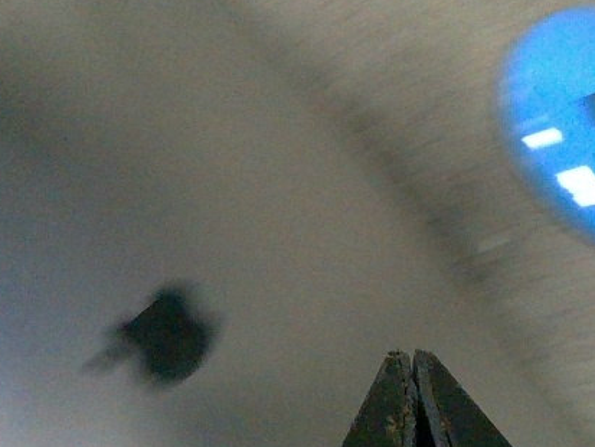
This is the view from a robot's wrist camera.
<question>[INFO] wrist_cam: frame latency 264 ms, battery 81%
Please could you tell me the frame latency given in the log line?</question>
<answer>264 ms</answer>
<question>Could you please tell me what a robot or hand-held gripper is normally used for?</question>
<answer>It is normally used for grasping, holding and moving objects.</answer>
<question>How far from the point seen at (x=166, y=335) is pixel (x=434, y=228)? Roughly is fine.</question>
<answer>4 inches</answer>
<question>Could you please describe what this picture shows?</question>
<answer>It is a blurry view of a dull grey-brown surface with a dark blob at the lower left, a bright blue rounded shape with white patches at the upper right, and dark gripper tips at the bottom edge.</answer>
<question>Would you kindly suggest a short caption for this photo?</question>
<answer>Blurry gripper view of a grey-brown surface</answer>
